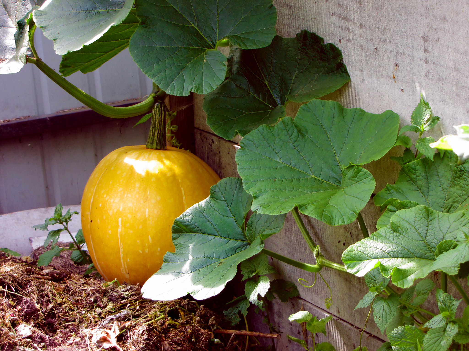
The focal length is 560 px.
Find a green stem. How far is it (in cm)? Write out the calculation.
Pixel: (93, 100)
Edges: (26, 61), (145, 112)
Size in the image = √((145 − 26)² + (112 − 61)²) = 129 px
Actual size ≈ 24.3 cm
Distance = focal length × actual size / size in the image = 560 × 24.3 / 129 = 105.5 cm
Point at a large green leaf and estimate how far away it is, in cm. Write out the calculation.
Pixel: (316, 161)
Edges: (244, 184), (396, 135)
Size in the image = √((396 − 244)² + (184 − 135)²) = 160 px
Actual size ≈ 24.5 cm
Distance = focal length × actual size / size in the image = 560 × 24.5 / 160 = 85.8 cm
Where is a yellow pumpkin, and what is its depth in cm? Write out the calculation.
Pixel: (139, 207)
Edges: (97, 268), (179, 149)
Size in the image = √((179 − 97)² + (268 − 149)²) = 145 px
Actual size ≈ 27.5 cm
Distance = focal length × actual size / size in the image = 560 × 27.5 / 145 = 106.2 cm
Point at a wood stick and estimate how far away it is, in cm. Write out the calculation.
Pixel: (247, 333)
Edges: (213, 330), (279, 336)
Size in the image = √((279 − 213)² + (336 − 330)²) = 66 px
Actual size ≈ 11.8 cm
Distance = focal length × actual size / size in the image = 560 × 11.8 / 66 = 100.1 cm
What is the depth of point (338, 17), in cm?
89.9
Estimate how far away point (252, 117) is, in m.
0.970
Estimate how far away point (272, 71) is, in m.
0.978
